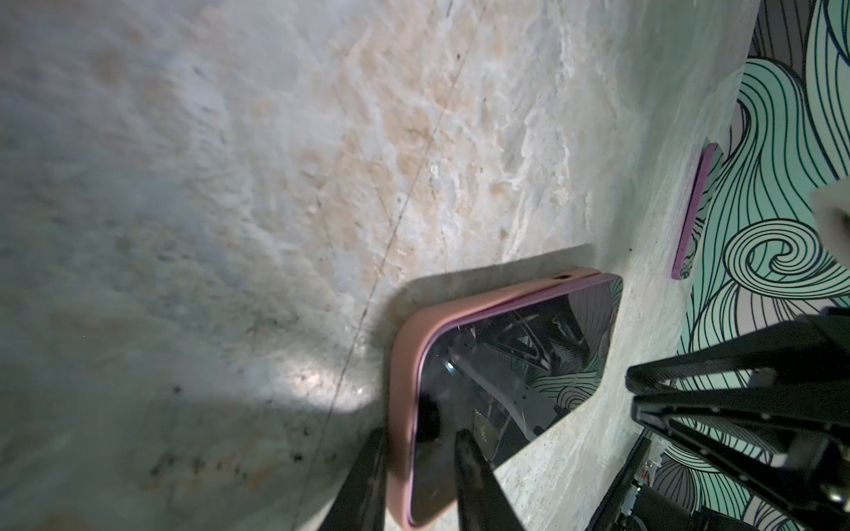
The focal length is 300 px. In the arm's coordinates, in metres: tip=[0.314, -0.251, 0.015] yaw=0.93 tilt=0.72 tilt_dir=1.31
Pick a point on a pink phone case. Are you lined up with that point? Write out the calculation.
Pink phone case: at (404, 367)
Where the gripper would land if it went straight down: (416, 446)
Offset right in the picture ~ -0.004 m
Offset up in the picture ~ 0.026 m
Picture right, in the arm's axes = (cos(yaw), sin(yaw)) = (cos(0.93), sin(0.93)) = (0.598, 0.802)
Picture up, in the arm's axes = (-sin(yaw), cos(yaw)) = (-0.802, 0.598)
Move = offset right * picture right + offset up * picture up = -0.004 * (0.598, 0.802) + 0.026 * (-0.802, 0.598) = (-0.023, 0.012) m
Goal = tip + move = (0.314, -0.251) + (-0.023, 0.012) = (0.291, -0.239) m
Length of the move = sqrt((-0.023)**2 + 0.012**2) = 0.026 m
Lined up (within 0.02 m)? 0.026 >= 0.02, so no
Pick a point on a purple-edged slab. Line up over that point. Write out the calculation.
Purple-edged slab: at (694, 216)
Where the gripper would land if it went straight down: (416, 446)
Offset right in the picture ~ 0.412 m
Offset up in the picture ~ 0.056 m
Picture right, in the arm's axes = (cos(yaw), sin(yaw)) = (cos(0.93), sin(0.93)) = (0.598, 0.802)
Picture up, in the arm's axes = (-sin(yaw), cos(yaw)) = (-0.802, 0.598)
Move = offset right * picture right + offset up * picture up = 0.412 * (0.598, 0.802) + 0.056 * (-0.802, 0.598) = (0.201, 0.364) m
Goal = tip + move = (0.314, -0.251) + (0.201, 0.364) = (0.515, 0.113) m
Length of the move = sqrt(0.201**2 + 0.364**2) = 0.416 m
Lined up before moving (within 0.02 m)? 0.416 >= 0.02, so no
